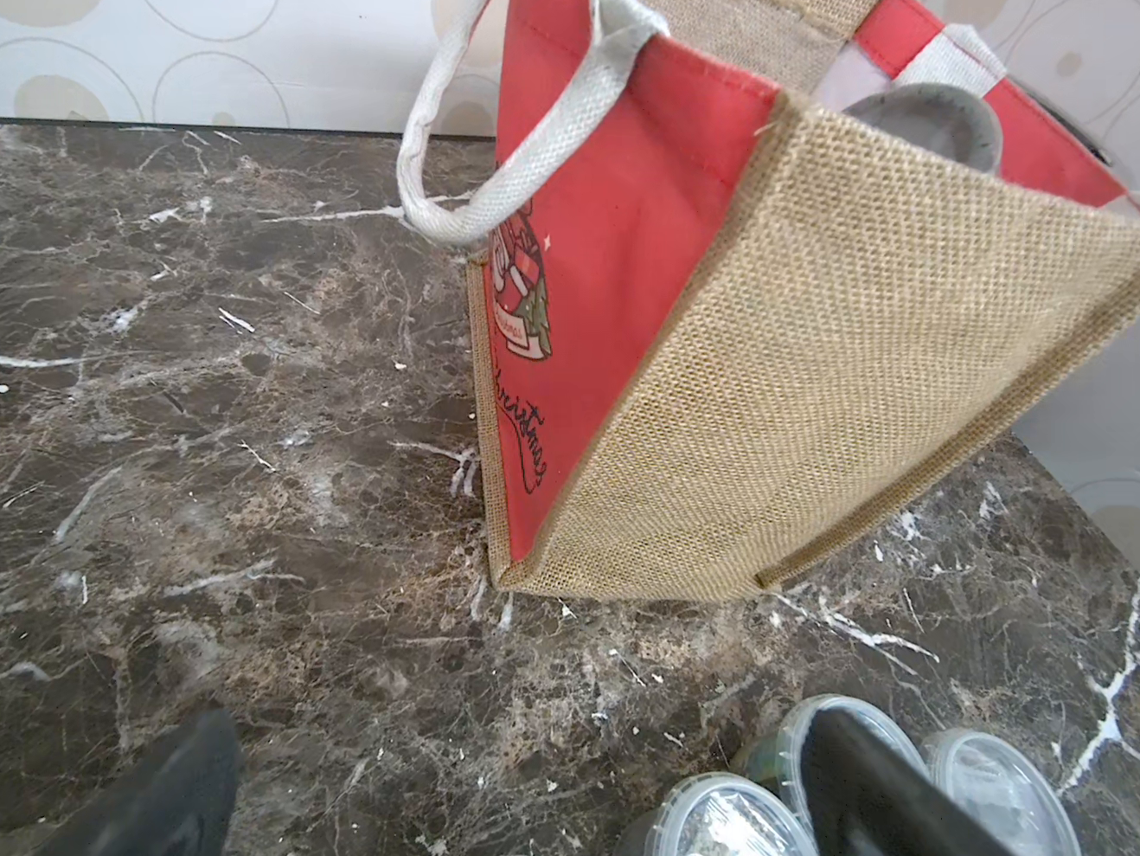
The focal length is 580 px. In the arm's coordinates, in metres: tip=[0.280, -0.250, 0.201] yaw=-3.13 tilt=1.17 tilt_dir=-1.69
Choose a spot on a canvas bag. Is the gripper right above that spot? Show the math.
Canvas bag: pixel (776, 310)
Spot straight below the gripper: (386, 850)
Gap right in the image ≈ 0.083 m
Gap up in the image ≈ 0.119 m
Image right, in the arm's axes = (cos(yaw), sin(yaw)) = (cos(-3.13), sin(-3.13)) = (-1.000, -0.012)
Image up, in the arm's axes = (-sin(yaw), cos(yaw)) = (0.012, -1.000)
Move = gap right · image right + gap up · image up = 0.083 · (-1.000, -0.012) + 0.119 · (0.012, -1.000) = (-0.082, -0.120) m
Target = tip + move = (0.280, -0.250) + (-0.082, -0.120) = (0.198, -0.370) m
Distance to move = √((-0.082)² + (-0.120)²) = 0.145 m
Lined up (within 0.02 m)? 0.145 ≥ 0.02, so no
